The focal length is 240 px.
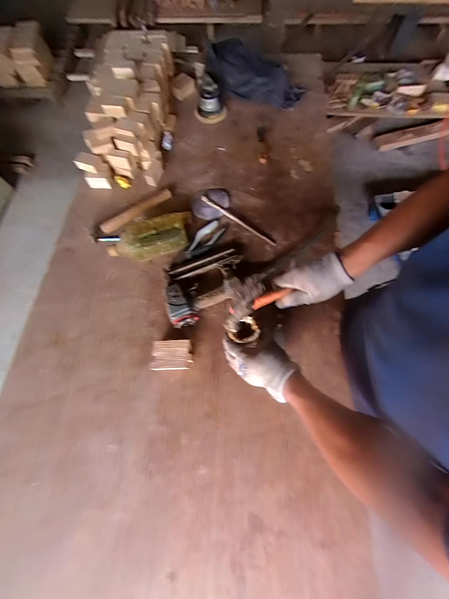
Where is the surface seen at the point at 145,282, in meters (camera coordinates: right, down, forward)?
(-0.216, -0.047, 0.646)

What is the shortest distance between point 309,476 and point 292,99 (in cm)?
114.7

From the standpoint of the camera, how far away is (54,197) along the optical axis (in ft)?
5.580

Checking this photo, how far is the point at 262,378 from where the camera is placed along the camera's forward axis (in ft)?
1.537

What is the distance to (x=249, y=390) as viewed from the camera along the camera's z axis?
0.553m

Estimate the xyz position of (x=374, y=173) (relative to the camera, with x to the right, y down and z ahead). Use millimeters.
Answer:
(1070, -893, 1683)

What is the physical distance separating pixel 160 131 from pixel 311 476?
3.471ft

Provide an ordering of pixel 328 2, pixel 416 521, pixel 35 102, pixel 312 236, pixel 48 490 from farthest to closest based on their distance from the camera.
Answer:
pixel 35 102, pixel 328 2, pixel 312 236, pixel 48 490, pixel 416 521

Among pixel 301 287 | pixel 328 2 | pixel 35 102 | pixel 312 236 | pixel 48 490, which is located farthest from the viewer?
pixel 35 102

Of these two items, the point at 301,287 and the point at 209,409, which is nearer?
the point at 301,287

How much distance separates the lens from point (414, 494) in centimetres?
23.9

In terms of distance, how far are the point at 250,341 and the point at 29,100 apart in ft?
8.540

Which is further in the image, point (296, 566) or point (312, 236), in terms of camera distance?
point (312, 236)

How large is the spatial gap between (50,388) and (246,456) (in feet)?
1.558

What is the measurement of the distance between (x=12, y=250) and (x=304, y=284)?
1.848 metres

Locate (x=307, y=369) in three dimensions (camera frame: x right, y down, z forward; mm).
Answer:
(196, 165, 559)

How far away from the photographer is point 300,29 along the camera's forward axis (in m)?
1.710

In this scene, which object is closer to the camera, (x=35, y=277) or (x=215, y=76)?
(x=215, y=76)

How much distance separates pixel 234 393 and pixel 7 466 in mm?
500

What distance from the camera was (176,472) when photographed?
1.646 feet

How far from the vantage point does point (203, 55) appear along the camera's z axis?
872mm

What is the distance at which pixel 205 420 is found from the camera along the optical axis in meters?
0.533

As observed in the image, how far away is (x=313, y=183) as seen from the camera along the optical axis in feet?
2.487
